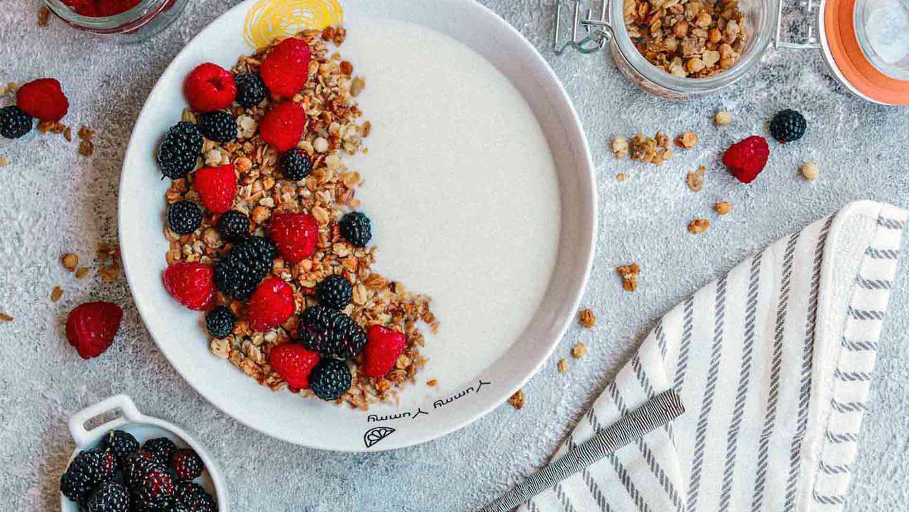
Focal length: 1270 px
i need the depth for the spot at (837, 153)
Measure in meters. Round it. ~0.57 meters
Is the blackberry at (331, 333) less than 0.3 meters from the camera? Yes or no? no
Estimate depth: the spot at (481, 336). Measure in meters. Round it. ~0.55 meters
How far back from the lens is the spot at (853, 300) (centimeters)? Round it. ~56 centimeters
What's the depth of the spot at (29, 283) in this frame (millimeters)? ~557 millimeters
